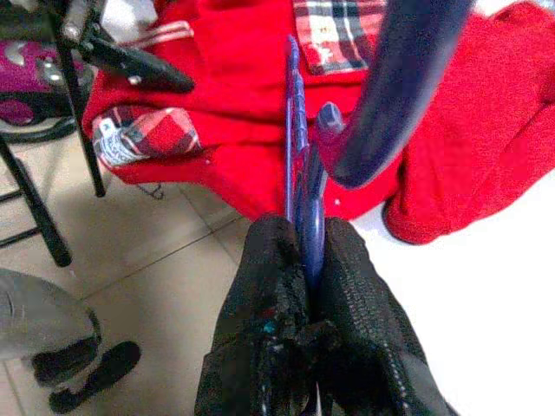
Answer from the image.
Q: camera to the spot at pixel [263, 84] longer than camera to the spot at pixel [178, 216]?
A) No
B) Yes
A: A
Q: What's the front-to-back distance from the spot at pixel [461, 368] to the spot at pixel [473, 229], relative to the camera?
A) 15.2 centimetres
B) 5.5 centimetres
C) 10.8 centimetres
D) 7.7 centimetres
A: B
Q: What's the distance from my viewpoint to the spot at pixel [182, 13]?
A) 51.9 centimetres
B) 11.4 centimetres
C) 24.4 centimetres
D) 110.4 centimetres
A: C
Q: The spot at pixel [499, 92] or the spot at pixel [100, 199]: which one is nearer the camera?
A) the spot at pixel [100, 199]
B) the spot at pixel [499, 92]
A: B
